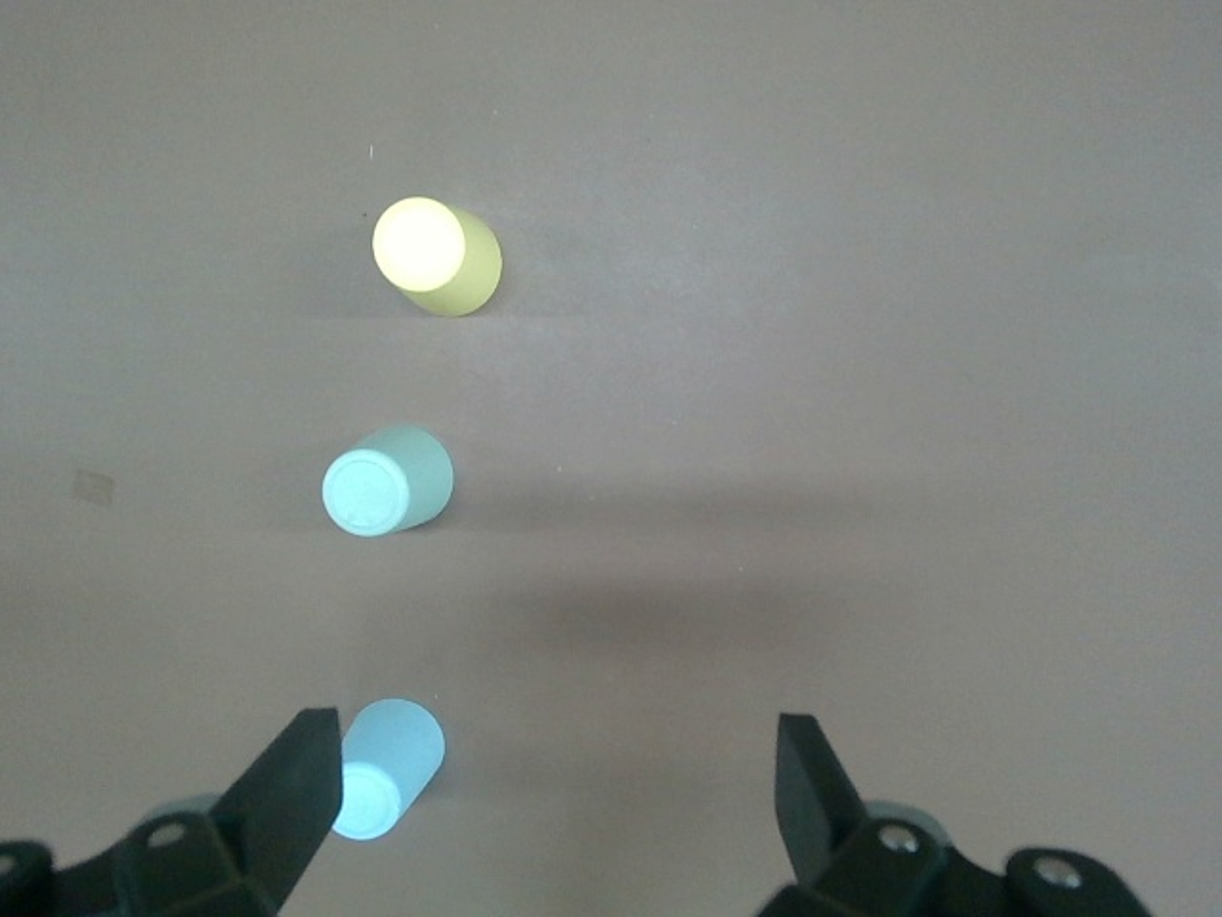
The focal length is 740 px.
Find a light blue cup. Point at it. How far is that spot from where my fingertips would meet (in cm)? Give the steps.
Where the fingertips would meet: at (567, 730), depth ≈ 16.4 cm
Light blue cup: at (388, 767), depth ≈ 50.3 cm
Forward = object depth - fingertip depth = 50.3 - 16.4 = 33.9 cm
Right of the fingertips ≈ -14.5 cm
Down from the fingertips ≈ 15.0 cm
Distance = √(forward² + right² + down²) = √(33.9² + (-14.5)² + 15.0²) = 39.8 cm
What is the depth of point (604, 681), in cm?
56.9
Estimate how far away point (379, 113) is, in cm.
51.9
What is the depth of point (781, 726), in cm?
14.0
